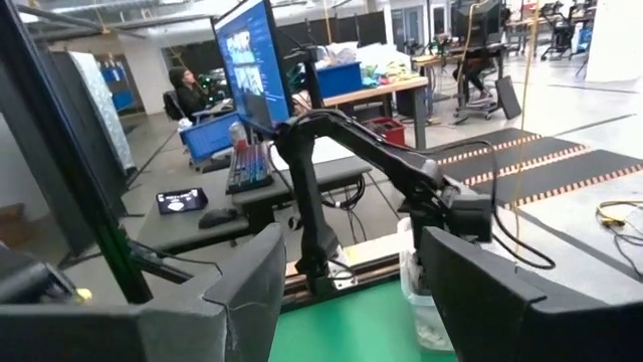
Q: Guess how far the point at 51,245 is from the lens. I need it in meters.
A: 3.273 m, roughly.
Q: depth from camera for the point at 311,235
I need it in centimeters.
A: Its depth is about 68.0 cm.
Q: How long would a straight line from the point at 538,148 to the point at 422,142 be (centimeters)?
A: About 162.4 cm apart.
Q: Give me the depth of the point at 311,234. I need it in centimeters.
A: Roughly 67.9 cm from the viewpoint.
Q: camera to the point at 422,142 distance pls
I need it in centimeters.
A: 283.2 cm, roughly.
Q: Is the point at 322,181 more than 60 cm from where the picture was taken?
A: Yes
